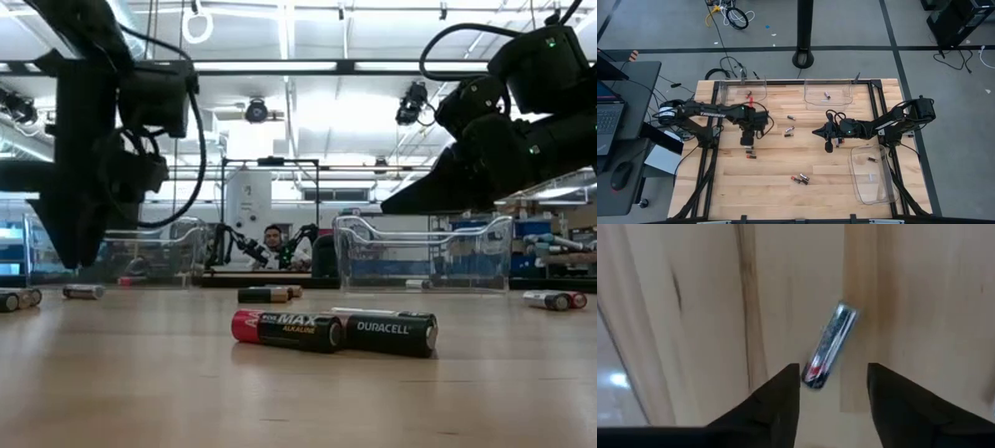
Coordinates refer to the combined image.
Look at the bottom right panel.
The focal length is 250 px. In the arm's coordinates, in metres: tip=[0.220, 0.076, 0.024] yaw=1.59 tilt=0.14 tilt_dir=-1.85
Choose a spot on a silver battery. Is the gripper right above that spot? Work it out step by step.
Silver battery: pixel (828, 345)
Spot straight below the gripper: (834, 353)
Offset right in the image ≈ -0.003 m
Offset up in the image ≈ 0.004 m
Image right, in the arm's axes = (cos(yaw), sin(yaw)) = (cos(1.59), sin(1.59)) = (-0.019, 1.000)
Image up, in the arm's axes = (-sin(yaw), cos(yaw)) = (-1.000, -0.019)
Move = offset right × image right + offset up × image up = -0.003 × (-0.019, 1.000) + 0.004 × (-1.000, -0.019) = (-0.004, -0.003) m
Target = tip + move = (0.220, 0.076) + (-0.004, -0.003) = (0.216, 0.073) m
Length of the move = √((-0.004)² + (-0.003)²) = 0.005 m
Lined up (within 0.02 m)? 0.005 < 0.02, so yes
